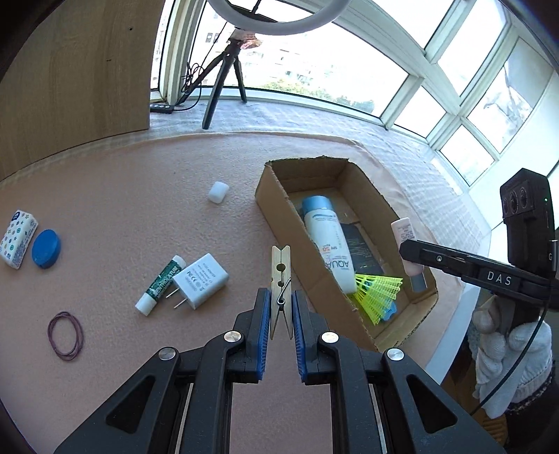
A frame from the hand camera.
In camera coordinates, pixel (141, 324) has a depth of 165 mm.
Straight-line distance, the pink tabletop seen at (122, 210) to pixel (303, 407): 312 mm.
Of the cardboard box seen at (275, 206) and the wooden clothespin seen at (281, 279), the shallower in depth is the wooden clothespin.
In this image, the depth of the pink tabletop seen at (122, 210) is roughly 218 mm.
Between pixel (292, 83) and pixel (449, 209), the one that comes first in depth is pixel (292, 83).
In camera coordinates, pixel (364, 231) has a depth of 340 mm.
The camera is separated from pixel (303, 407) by 171 mm.
